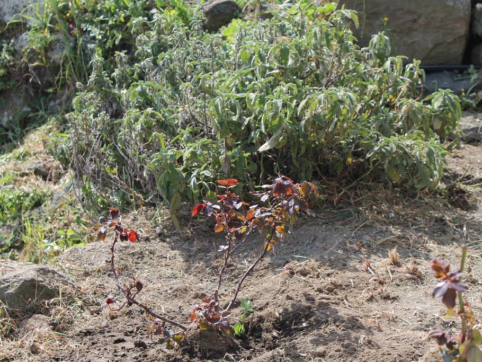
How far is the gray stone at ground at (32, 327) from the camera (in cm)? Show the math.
Edges: (17, 331), (52, 326)
Actual size ≈ 17.5 cm
Size in pixels = sqrt((52 - 17)^2 + (331 - 326)^2) = 35 px
Focal length ≈ 620 px
Depth = focal length * actual size / size in pixels = 620 * 17.5 / 35 = 310.0 cm
